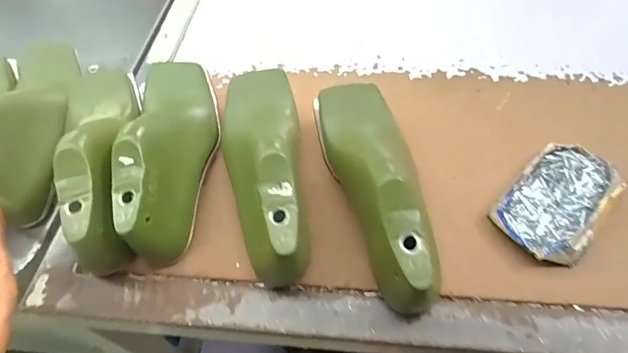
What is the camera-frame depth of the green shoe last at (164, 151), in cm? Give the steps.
Edge pixels: (194, 63), (140, 256)
Actual span across the line of sight ≈ 20.2 cm
Span in pixels = √((194 - 140)² + (256 - 63)²) = 200 px
Focal length ≈ 420 px
Depth = focal length · actual span / span in pixels = 420 · 20.2 / 200 = 42.4 cm
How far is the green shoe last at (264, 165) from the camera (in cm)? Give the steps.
Edge pixels: (255, 71), (273, 287)
Actual span across the line of sight ≈ 20.7 cm
Span in pixels = √((273 - 255)² + (287 - 71)²) = 217 px
Depth = focal length · actual span / span in pixels = 420 · 20.7 / 217 = 40.1 cm
